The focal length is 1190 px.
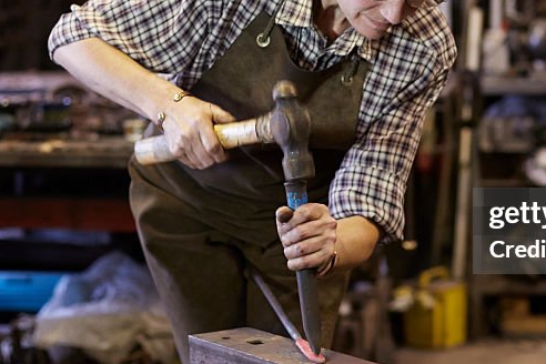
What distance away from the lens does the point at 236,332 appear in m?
2.26

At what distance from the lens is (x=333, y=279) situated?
98.4 inches

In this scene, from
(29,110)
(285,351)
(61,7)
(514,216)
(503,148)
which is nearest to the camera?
(285,351)

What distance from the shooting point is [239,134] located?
224 centimetres

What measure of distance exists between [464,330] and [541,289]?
41cm

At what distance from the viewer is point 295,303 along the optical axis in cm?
255

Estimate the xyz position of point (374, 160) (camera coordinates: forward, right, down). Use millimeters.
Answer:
(2406, 206, -44)

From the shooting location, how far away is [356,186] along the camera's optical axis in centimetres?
238

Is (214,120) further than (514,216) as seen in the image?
No

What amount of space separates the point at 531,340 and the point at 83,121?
2482 mm

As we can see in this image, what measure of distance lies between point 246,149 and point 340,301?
380mm

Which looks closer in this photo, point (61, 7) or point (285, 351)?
point (285, 351)

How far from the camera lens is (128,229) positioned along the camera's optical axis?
3925 millimetres

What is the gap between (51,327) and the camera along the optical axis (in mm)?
4013

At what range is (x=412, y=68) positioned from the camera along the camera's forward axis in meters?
2.40

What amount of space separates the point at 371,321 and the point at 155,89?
7.54ft

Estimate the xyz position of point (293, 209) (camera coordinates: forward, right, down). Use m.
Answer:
(2.15, 0.04, 0.05)

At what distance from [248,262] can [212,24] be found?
0.52m

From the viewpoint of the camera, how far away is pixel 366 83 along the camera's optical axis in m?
2.42

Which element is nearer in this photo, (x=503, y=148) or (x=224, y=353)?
(x=224, y=353)

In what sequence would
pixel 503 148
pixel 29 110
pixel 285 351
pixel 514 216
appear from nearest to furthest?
pixel 285 351, pixel 514 216, pixel 29 110, pixel 503 148

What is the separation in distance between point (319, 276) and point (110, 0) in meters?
0.74

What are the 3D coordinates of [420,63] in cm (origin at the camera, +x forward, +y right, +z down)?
(240, 30, -24)
